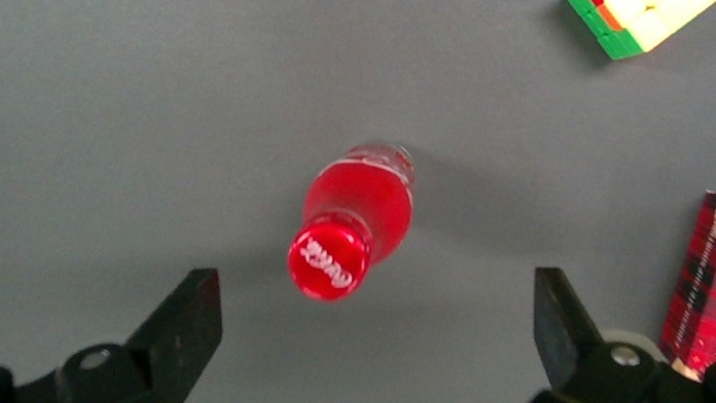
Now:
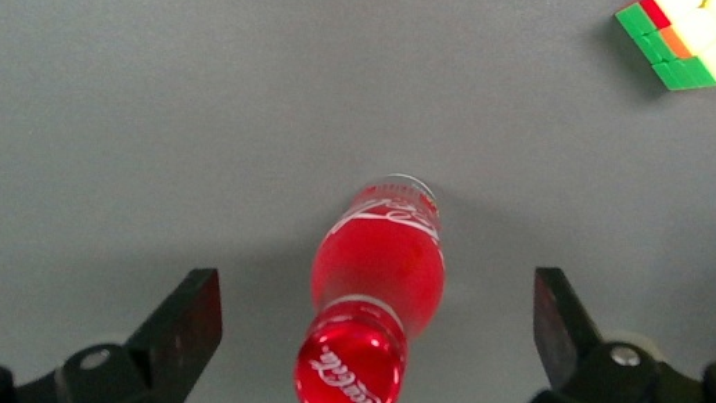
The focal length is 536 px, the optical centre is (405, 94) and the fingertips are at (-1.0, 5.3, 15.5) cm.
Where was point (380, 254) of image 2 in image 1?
[356, 185]
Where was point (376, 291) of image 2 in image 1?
[351, 207]
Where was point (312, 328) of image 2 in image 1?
[301, 231]
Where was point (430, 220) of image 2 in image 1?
[401, 169]
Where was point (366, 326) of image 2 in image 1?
[341, 225]
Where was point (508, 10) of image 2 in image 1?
out of view
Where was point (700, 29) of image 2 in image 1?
[627, 5]
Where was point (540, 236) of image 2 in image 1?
[503, 189]
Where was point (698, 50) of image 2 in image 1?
[627, 23]
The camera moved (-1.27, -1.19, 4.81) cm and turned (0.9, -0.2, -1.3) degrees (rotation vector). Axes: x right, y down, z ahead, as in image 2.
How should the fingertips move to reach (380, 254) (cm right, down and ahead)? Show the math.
In image 1: (356, 185)
Lens distortion: small
Without the rotation = (356, 185) rotated by (-0.9, 0.2, 1.3) degrees = (356, 193)
Shift in y = 193 - 254 = -61 px
Pixels from centre = 193 - 94 = 99 px
Depth = (focal length * move down - pixels from centre * move ahead) / shift = (536 * (-1.19) - 99 * 4.81) / (-61) = (-637.84 - 476.19) / (-61) = -1114.03 / (-61) = 18.3 cm
Right of the camera = (x - centre x) * depth / focal length = (380 - 405) * 18.3 / 536 = -0.9 cm
Down from the camera = (y - centre y) * depth / focal length = (254 - 94) * 18.3 / 536 = 5.5 cm
Offset = (right, down, depth) - fingertips = (-0.9, 5.5, 18.3) - (-1.0, 5.3, 15.5) = (0.1, 0.2, 2.8) cm
Between the fingers? no
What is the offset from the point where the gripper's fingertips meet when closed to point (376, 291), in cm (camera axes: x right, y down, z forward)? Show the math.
In image 1: (351, 207)
Lens distortion: small
Without the rotation = (351, 207) rotated by (-0.9, 0.2, 1.3) degrees = (350, 215)
Shift in y = 215 - 291 = -76 px
Pixels from centre = 215 - 94 = 121 px
Depth = (focal length * move down - pixels from centre * move ahead) / shift = (536 * (-1.19) - 121 * 4.81) / (-76) = (-637.84 - 582.01) / (-76) = -1219.85 / (-76) = 16.1 cm
Right of the camera = (x - centre x) * depth / focal length = (376 - 405) * 16.1 / 536 = -0.9 cm
Down from the camera = (y - centre y) * depth / focal length = (291 - 94) * 16.1 / 536 = 5.9 cm
Offset = (right, down, depth) - fingertips = (-0.9, 5.9, 16.1) - (-1.0, 5.3, 15.5) = (0.1, 0.6, 0.6) cm
Between the fingers? maybe
